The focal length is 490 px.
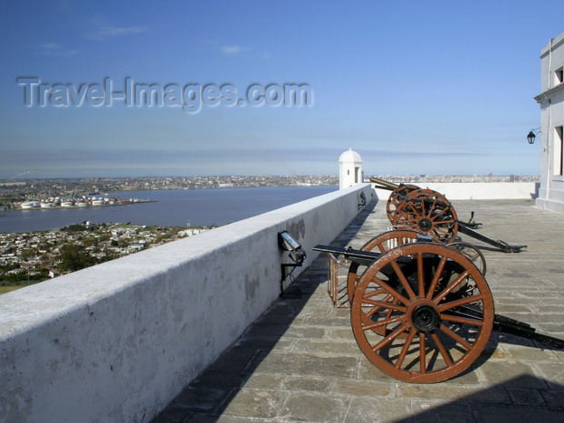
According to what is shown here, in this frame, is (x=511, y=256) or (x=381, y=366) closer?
(x=381, y=366)

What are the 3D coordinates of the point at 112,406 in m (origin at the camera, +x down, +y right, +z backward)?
(0.92, -0.80, -2.33)

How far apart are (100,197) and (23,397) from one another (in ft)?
83.3

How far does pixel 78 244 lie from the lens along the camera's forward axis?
32.0ft

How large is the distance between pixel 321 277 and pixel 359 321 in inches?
131

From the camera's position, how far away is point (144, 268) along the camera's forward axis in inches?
114

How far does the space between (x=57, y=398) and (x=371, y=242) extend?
3074 millimetres

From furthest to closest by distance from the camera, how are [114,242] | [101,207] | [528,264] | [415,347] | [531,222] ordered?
[101,207]
[531,222]
[114,242]
[528,264]
[415,347]

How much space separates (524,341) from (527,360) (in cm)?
49

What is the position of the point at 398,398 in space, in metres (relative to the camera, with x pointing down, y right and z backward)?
(1.15, 0.72, -3.03)

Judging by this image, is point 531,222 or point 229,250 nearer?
point 229,250

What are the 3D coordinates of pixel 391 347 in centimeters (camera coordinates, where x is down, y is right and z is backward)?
(108, 87, -392)

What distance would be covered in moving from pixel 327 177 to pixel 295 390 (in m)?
65.1

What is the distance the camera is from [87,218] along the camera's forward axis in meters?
18.8

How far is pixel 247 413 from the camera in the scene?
2826mm

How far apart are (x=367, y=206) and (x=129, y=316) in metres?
17.6

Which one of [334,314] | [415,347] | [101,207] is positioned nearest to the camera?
[415,347]

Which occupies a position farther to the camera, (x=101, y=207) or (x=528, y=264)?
(x=101, y=207)

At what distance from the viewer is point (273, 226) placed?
539 cm

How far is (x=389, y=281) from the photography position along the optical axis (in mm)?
3675

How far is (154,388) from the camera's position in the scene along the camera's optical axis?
2751mm

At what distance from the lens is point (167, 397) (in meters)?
2.91

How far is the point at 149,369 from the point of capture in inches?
106
